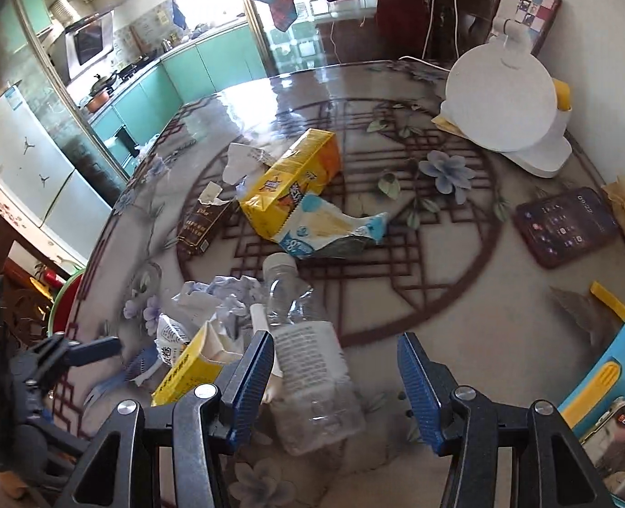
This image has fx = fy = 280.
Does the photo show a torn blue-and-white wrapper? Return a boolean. true
